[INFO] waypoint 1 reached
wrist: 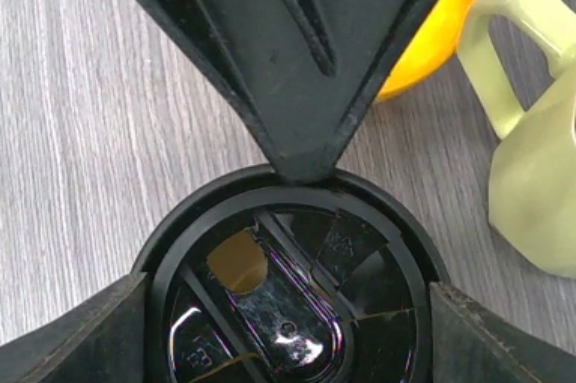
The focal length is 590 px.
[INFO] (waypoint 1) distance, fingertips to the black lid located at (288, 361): 0.02 meters
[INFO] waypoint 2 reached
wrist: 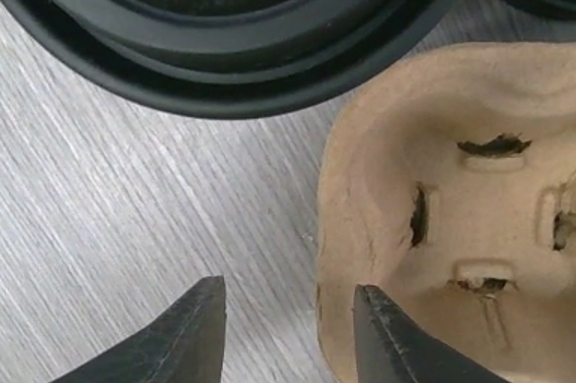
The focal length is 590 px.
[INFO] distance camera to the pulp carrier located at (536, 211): 0.19 meters
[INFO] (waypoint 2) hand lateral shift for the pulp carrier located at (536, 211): right by 0.08 meters
